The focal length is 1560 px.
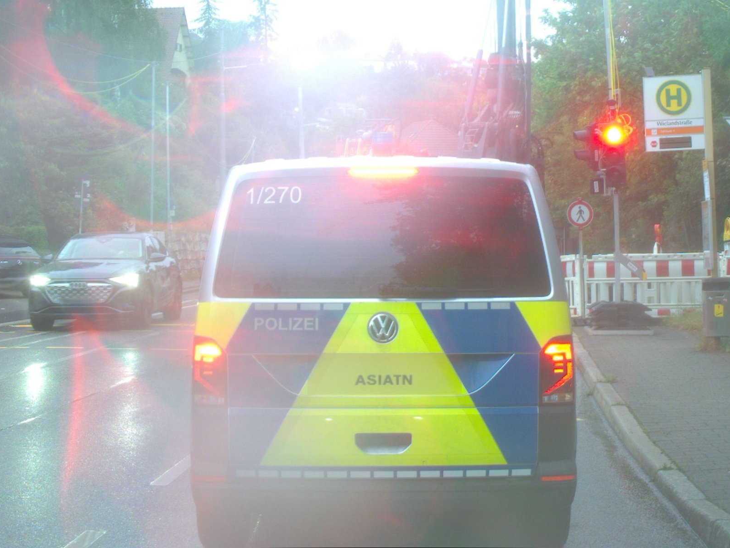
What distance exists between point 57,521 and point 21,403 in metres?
6.09

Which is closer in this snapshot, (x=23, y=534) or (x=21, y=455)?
(x=23, y=534)

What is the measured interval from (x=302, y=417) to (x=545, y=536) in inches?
51.6

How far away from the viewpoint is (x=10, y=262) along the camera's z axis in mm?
36555

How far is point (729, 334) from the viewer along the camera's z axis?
18736 mm

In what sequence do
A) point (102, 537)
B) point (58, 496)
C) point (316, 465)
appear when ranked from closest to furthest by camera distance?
point (316, 465), point (102, 537), point (58, 496)

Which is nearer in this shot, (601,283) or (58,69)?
(601,283)

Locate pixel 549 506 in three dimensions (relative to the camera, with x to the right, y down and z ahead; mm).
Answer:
(819, 1026, 6943)

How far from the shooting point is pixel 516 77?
56842mm

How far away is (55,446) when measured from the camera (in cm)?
1184

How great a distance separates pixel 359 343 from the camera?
7047mm

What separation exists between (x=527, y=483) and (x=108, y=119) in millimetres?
38472

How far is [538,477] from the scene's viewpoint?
7008 mm

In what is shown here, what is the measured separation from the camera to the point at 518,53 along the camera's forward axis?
5704cm

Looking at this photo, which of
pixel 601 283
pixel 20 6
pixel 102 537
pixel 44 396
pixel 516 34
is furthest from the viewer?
pixel 516 34

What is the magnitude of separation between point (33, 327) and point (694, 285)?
11.0 m

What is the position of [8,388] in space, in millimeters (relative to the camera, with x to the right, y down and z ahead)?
(-3670, 1175, 16164)

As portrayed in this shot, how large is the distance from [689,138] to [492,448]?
12.7 metres

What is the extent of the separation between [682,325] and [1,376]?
10.9 meters

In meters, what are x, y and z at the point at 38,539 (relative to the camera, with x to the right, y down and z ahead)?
(-1.72, 1.39, 8.27)

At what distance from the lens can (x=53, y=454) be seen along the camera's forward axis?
11.3 meters

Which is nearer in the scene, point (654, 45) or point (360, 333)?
point (360, 333)

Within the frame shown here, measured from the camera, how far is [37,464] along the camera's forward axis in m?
11.0
